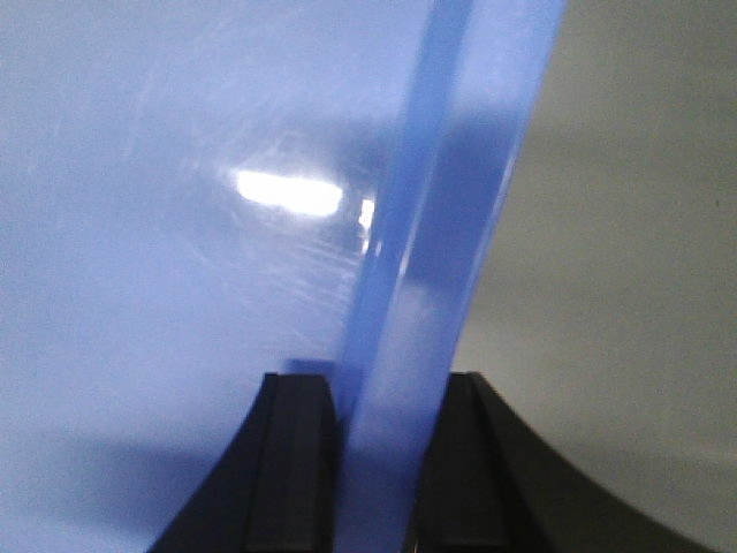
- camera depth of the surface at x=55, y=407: 14.4 centimetres
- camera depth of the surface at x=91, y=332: 14.3 centimetres
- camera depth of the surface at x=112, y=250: 14.1 centimetres
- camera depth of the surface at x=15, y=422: 14.3 centimetres
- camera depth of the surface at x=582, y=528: 6.3 centimetres
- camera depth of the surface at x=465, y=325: 30.5 centimetres
